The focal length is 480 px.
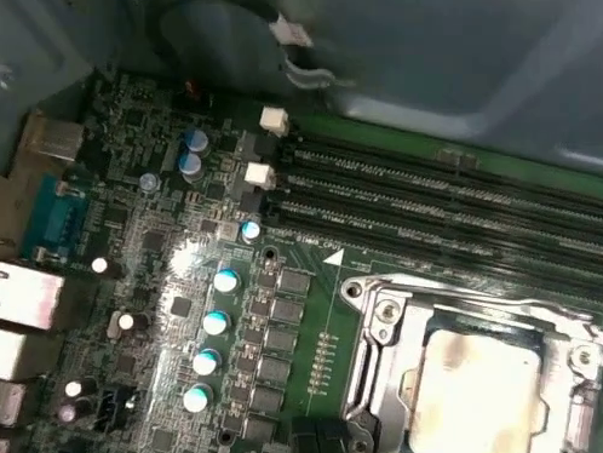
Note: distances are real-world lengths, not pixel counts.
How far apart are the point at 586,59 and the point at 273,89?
0.322ft

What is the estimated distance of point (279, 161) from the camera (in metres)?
0.171

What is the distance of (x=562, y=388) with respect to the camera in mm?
163

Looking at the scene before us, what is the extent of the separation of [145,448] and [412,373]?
97 mm

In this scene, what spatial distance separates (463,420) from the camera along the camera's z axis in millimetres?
159

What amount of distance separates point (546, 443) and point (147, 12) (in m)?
0.186

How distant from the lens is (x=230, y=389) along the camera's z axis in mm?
165

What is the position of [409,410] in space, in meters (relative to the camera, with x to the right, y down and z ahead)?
(0.037, 0.062, 0.160)

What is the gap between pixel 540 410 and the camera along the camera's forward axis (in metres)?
0.161

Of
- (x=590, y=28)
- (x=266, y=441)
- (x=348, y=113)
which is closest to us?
(x=590, y=28)

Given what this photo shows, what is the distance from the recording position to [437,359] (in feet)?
0.534

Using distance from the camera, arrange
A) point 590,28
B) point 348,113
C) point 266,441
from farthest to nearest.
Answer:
1. point 348,113
2. point 266,441
3. point 590,28

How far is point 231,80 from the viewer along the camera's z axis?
0.178 m

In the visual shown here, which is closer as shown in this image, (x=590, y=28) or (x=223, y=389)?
(x=590, y=28)

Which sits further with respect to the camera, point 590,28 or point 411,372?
point 411,372

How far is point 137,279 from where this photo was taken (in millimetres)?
173

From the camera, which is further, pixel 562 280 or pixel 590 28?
pixel 562 280

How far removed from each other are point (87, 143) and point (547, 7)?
14.0 cm

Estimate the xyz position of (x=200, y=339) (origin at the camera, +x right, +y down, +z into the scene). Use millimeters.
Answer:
(-36, 40, 168)

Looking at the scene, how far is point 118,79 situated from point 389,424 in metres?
0.163

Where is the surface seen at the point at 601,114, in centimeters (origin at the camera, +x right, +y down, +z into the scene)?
(9.1, -3.4, 15.0)

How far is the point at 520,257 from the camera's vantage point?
17.6cm

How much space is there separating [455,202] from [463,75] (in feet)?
0.155
